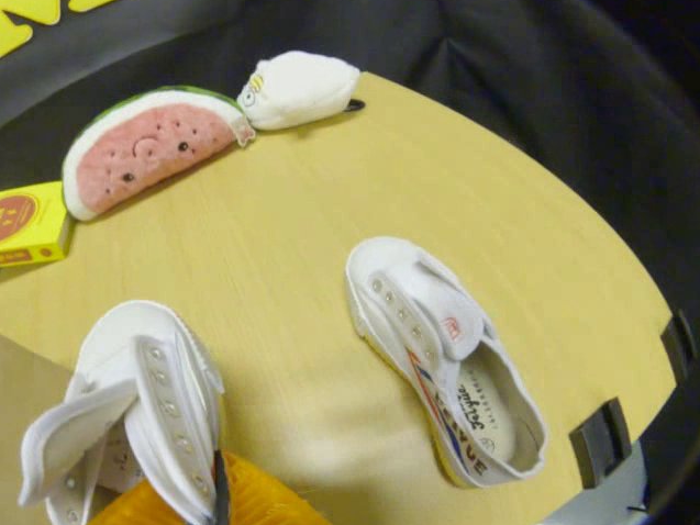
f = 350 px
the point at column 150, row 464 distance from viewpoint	8.2 centimetres.
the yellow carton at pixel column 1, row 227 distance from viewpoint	32.7 centimetres.
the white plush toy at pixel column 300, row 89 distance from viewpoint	44.5 centimetres.
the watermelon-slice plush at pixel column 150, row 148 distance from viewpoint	39.5 centimetres.
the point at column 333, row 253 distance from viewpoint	35.4 centimetres.
